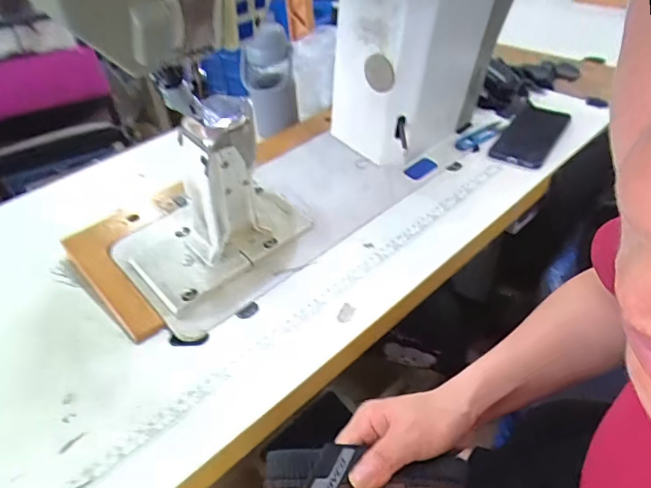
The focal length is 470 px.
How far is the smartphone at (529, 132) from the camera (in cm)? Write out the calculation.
Edge pixels: (488, 155), (570, 115)
Physical span parallel to the image plane ≈ 14.3 cm
Span in pixels = √((570 − 488)² + (155 − 115)²) = 91 px
Depth = focal length × physical span ÷ span in pixels = 470 × 14.3 ÷ 91 = 73.9 cm
